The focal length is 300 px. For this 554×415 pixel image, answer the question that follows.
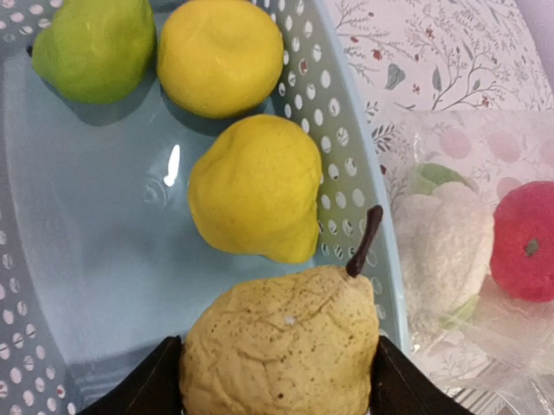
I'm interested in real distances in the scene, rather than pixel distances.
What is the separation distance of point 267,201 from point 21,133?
0.176m

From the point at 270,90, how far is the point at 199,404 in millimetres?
151

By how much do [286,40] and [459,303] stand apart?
0.170 meters

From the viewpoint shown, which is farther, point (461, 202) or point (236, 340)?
point (461, 202)

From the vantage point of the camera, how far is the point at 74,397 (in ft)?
0.457

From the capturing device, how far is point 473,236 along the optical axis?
0.119m

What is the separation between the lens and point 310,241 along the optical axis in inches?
6.63

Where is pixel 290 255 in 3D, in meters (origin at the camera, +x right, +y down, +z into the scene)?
(0.009, 0.029, 0.164)

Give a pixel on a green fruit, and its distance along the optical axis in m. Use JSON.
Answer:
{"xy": [90, 43], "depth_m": 0.110}

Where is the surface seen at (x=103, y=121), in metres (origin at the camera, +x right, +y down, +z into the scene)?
(-0.110, -0.053, 0.164)

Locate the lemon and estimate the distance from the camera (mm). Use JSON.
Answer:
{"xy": [256, 187], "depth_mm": 128}

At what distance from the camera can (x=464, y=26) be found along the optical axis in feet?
0.904

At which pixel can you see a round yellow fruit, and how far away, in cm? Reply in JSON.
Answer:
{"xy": [216, 52], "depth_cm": 13.1}

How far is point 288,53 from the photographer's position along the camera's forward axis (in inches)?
6.18

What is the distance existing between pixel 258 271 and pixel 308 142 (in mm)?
95

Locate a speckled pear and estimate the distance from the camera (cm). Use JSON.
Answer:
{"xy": [281, 341], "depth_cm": 7.2}

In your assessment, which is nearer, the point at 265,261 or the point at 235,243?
the point at 235,243

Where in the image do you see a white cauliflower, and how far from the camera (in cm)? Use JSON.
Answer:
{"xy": [442, 246], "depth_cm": 12.4}

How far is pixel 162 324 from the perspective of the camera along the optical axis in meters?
0.171

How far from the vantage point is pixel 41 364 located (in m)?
0.124

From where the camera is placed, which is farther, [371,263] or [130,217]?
[130,217]

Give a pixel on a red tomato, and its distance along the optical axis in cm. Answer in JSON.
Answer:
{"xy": [524, 250], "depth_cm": 11.7}

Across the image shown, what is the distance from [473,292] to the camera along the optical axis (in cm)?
11.8
